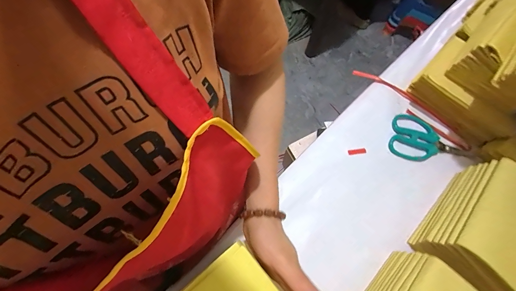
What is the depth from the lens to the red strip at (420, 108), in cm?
50.4
